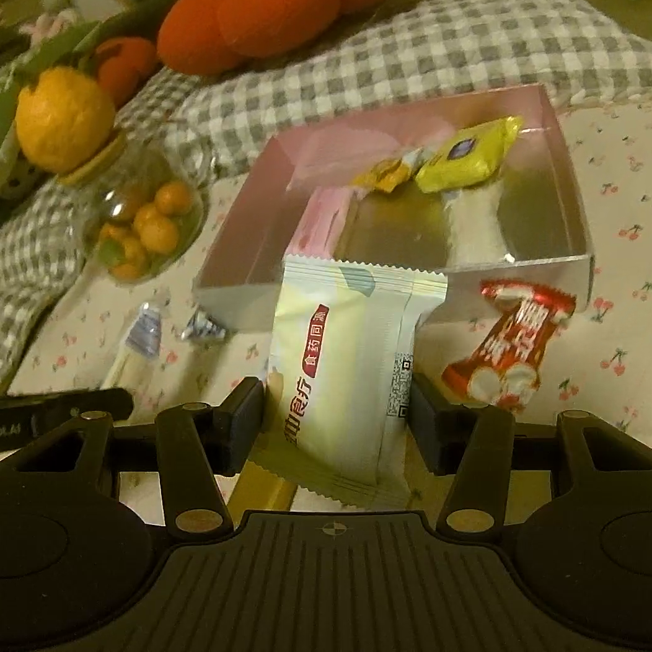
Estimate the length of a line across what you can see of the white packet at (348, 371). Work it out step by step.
Actual span ≈ 7.6 cm
Endpoints: (327, 496), (367, 264)
Span in the image = √((367 - 327)² + (496 - 264)²) = 235 px
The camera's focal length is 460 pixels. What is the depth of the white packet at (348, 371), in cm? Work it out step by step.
Distance = focal length · actual span / span in the image = 460 · 7.6 / 235 = 14.9 cm
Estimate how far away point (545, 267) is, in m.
0.21
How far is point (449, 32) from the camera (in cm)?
39.6
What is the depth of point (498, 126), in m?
0.32
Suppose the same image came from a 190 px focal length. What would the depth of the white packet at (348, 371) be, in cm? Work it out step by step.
Distance = focal length · actual span / span in the image = 190 · 7.6 / 235 = 6.1 cm
